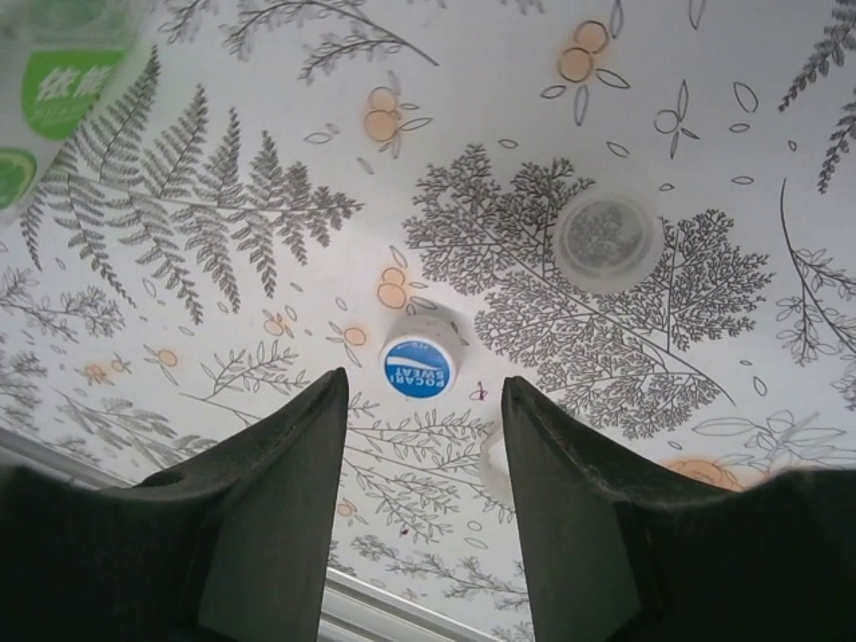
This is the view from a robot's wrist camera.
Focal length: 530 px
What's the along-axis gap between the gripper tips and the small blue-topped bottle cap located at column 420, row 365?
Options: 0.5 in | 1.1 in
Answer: 1.1 in
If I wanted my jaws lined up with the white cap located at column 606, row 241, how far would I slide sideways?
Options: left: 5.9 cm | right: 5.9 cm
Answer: right: 5.9 cm
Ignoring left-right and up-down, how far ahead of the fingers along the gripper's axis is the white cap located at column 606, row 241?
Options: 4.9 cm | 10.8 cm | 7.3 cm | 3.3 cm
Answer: 4.9 cm
